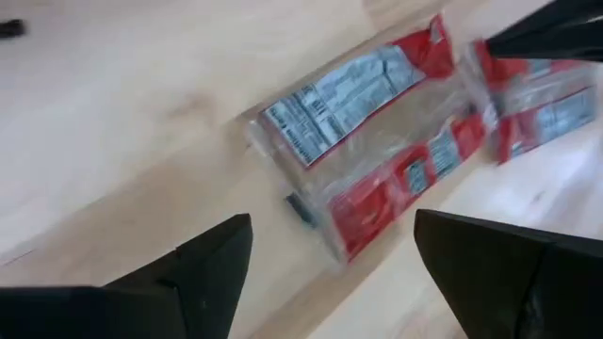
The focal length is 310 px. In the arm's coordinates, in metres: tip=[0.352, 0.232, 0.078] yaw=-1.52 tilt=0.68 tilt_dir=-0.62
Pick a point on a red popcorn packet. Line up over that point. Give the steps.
Red popcorn packet: pixel (378, 128)
Spot straight below the gripper: (265, 225)
Gap right in the picture ≈ 0.065 m
Gap up in the picture ≈ 0.060 m
Picture right, in the arm's axes = (cos(yaw), sin(yaw)) = (cos(-1.52), sin(-1.52)) = (0.051, -0.999)
Picture up, in the arm's axes = (-sin(yaw), cos(yaw)) = (0.999, 0.051)
Move = gap right × picture right + gap up × picture up = 0.065 × (0.051, -0.999) + 0.060 × (0.999, 0.051) = (0.063, -0.062) m
Goal = tip + move = (0.352, 0.232) + (0.063, -0.062) = (0.415, 0.170) m
Length of the move = √(0.063² + (-0.062)²) = 0.088 m
Lined up already (within 0.02 m)? 0.088 ≥ 0.02, so no
